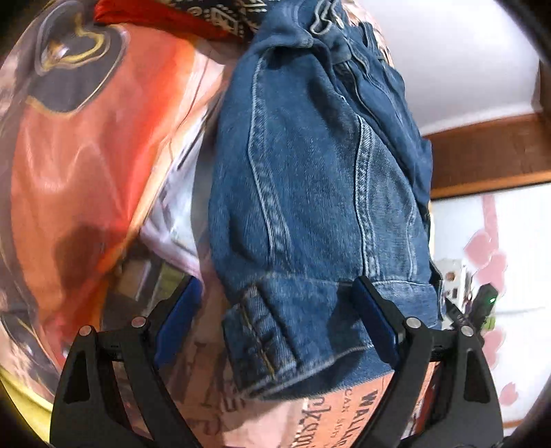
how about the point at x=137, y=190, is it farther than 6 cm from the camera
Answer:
Yes.
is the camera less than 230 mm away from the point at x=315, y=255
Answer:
Yes.
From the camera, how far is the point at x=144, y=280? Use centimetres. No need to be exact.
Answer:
11 cm.
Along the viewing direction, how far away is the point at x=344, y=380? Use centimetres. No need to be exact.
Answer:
9 cm.
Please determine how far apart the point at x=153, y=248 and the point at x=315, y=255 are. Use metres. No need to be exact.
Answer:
0.09 m.
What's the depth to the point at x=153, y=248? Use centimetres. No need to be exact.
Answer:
11 cm.
